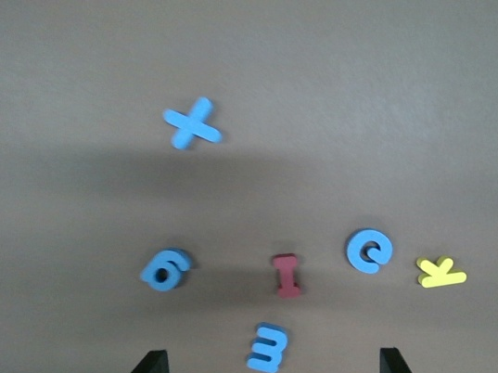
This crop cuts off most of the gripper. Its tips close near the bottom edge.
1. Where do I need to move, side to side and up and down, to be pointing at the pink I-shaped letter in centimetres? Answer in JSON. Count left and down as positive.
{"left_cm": -0.2, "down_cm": -2.3}
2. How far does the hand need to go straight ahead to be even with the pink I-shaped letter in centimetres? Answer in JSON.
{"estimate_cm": 9.2}
